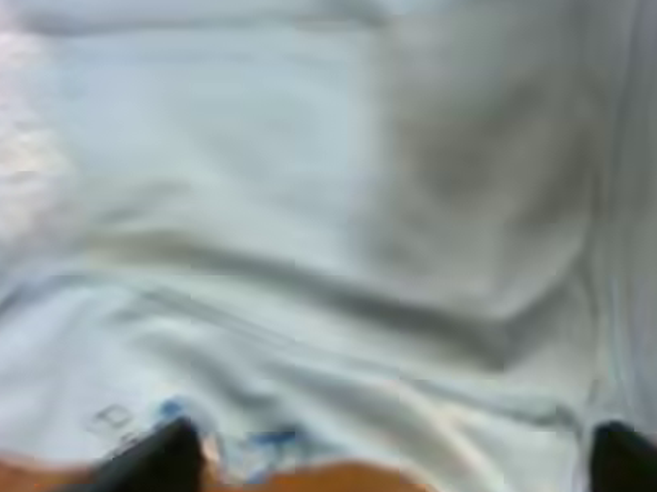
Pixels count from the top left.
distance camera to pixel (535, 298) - 191 mm
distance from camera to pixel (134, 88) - 198 mm
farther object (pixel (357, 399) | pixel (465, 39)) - Pixel (357, 399)
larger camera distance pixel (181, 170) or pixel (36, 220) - Pixel (36, 220)
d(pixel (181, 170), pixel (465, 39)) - 114 mm
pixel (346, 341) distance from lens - 223 mm
